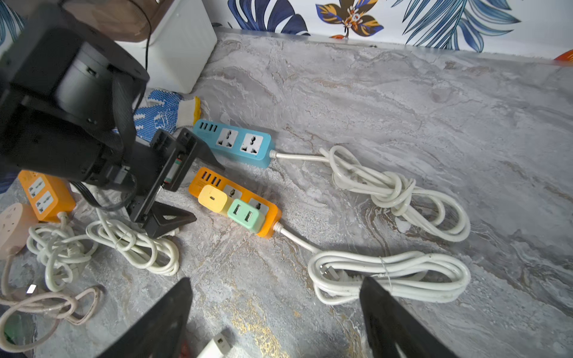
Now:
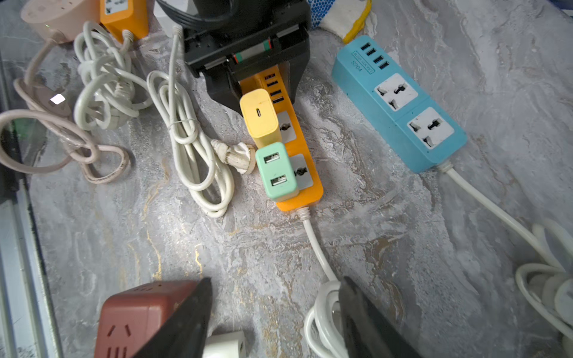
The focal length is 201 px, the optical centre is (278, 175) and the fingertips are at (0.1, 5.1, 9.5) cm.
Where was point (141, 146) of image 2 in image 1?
[105, 275]
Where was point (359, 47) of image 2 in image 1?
[198, 128]
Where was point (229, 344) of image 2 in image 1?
[210, 343]
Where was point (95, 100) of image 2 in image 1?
[56, 268]
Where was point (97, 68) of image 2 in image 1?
[50, 249]
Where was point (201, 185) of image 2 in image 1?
[151, 259]
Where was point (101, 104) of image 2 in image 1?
[62, 267]
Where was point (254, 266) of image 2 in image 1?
[208, 289]
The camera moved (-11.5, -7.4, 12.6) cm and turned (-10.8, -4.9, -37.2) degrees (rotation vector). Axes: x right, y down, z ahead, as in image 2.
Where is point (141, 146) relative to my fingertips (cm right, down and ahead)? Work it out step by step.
Same point in image 1: (105, 275)
Lens distortion: small, but non-square pixels can throw off triangulation
Depth ≈ 25.3 cm
Right of the camera ≈ -17.2 cm
Down from the camera ≈ -3.4 cm
Offset = (right, down, depth) − fingertips = (-17.2, -3.4, 25.3) − (0.1, 5.1, 9.5) = (-17.3, -8.5, 15.8) cm
Between the fingers? no
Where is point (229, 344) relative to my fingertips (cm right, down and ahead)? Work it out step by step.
Same point in image 1: (210, 343)
Lens distortion: small
Corrected for the turn = (210, 343) rotated by (10.8, 4.9, 37.2) degrees = (169, 227)
Disparity in y = 227 − 344 = -117 px
Pixels from centre = 227 − 175 = 52 px
Depth = (focal length × move down − pixels from centre × move ahead) ÷ disparity = (201 × (-7.4) − 52 × 12.6) ÷ (-117) = (-1487.4 − 655.2) ÷ (-117) = -2142.6 ÷ (-117) = 18.3 cm
Right of the camera ≈ -4.4 cm
Down from the camera ≈ 14.4 cm
Offset = (right, down, depth) − fingertips = (-4.4, 14.4, 18.3) − (0.1, 5.1, 9.5) = (-4.5, 9.3, 8.8) cm
Between the fingers? no
